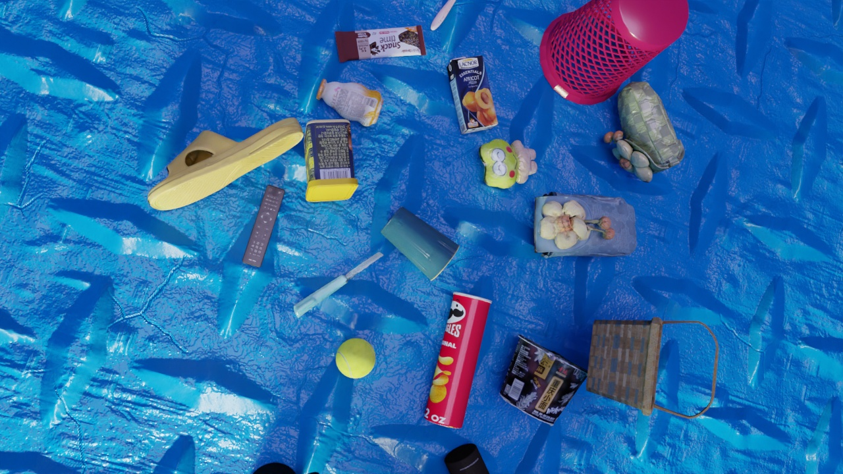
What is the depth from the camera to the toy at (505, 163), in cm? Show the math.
Edges: (479, 154), (536, 154)
Real size across the line of sight ≈ 10.2 cm
Size in the image = 536 − 479 = 57 px
Focal length ≈ 600 px
Distance from the camera = focal length × real size / size in the image = 600 × 10.2 / 57 = 107.4 cm
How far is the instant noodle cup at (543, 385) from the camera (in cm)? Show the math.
Edges: (510, 363), (574, 395)
Real size across the line of sight ≈ 12.3 cm
Size in the image = √((574 − 510)² + (395 − 363)²) = 72 px
Distance from the camera = focal length × real size / size in the image = 600 × 12.3 / 72 = 102.5 cm
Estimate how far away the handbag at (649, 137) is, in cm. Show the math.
Edges: (622, 89), (671, 167)
Real size across the line of sight ≈ 17.3 cm
Size in the image = √((671 − 622)² + (167 − 89)²) = 92 px
Distance from the camera = focal length × real size / size in the image = 600 × 17.3 / 92 = 112.8 cm
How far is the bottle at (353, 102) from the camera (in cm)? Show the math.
Edges: (319, 88), (380, 110)
Real size across the line of sight ≈ 11.1 cm
Size in the image = √((380 − 319)² + (110 − 88)²) = 65 px
Distance from the camera = focal length × real size / size in the image = 600 × 11.1 / 65 = 102.5 cm
